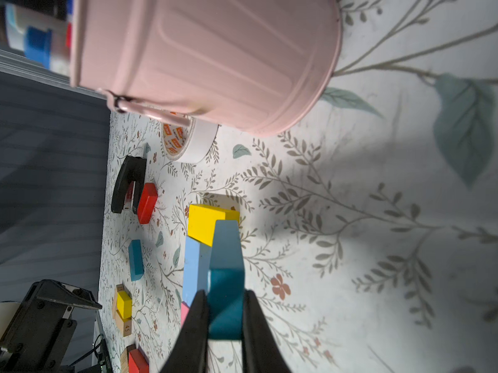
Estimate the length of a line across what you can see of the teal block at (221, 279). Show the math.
Actual size ≈ 1.4 cm
Edge pixels: (207, 279), (244, 280)
Size in pixels = √((244 − 207)² + (280 − 279)²) = 37 px
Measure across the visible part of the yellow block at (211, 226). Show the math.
Actual size ≈ 3.3 cm
Edge pixels: (208, 245), (215, 207)
Size in pixels = √((215 − 208)² + (245 − 207)²) = 39 px
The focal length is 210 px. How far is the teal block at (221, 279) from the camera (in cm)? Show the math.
Depth = focal length × actual size ÷ size in pixels = 210 × 1.4 ÷ 37 = 7.9 cm
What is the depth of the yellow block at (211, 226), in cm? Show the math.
Depth = focal length × actual size ÷ size in pixels = 210 × 3.3 ÷ 39 = 17.8 cm
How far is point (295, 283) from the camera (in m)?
0.127
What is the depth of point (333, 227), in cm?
11.1
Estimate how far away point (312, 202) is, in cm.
12.2
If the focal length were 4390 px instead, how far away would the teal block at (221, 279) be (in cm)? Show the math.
Depth = focal length × actual size ÷ size in pixels = 4390 × 1.4 ÷ 37 = 166.1 cm
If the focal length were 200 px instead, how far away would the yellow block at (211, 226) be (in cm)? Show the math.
Depth = focal length × actual size ÷ size in pixels = 200 × 3.3 ÷ 39 = 16.9 cm
